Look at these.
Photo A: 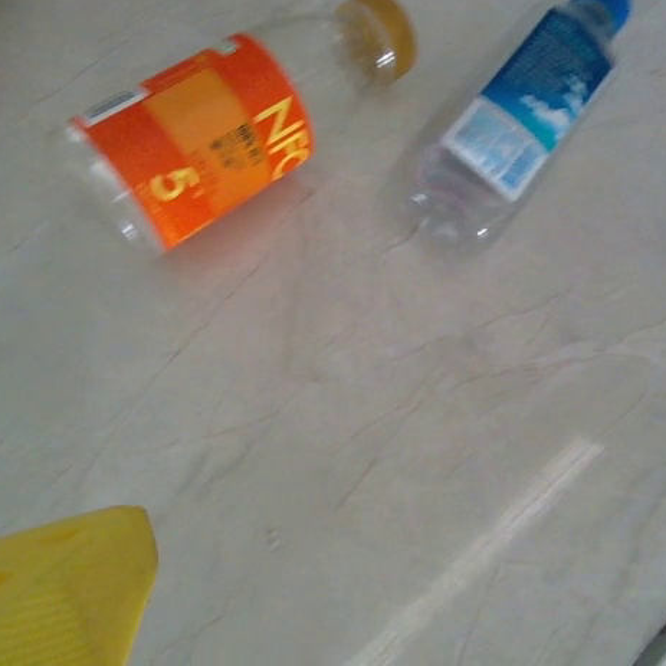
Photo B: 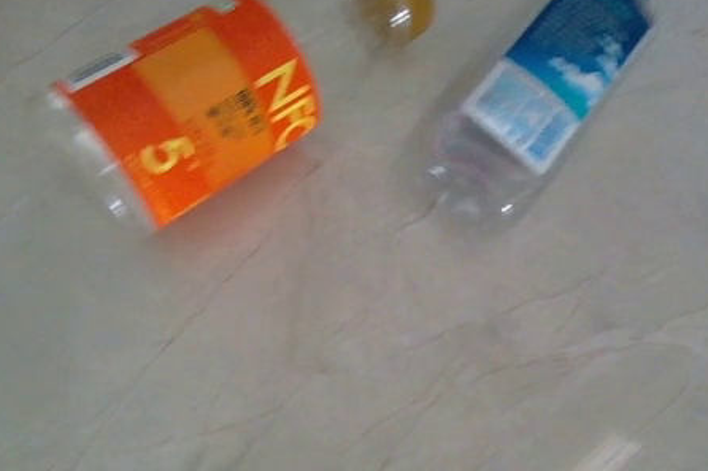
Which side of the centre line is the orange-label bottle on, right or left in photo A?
left
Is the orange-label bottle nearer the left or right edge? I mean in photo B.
left
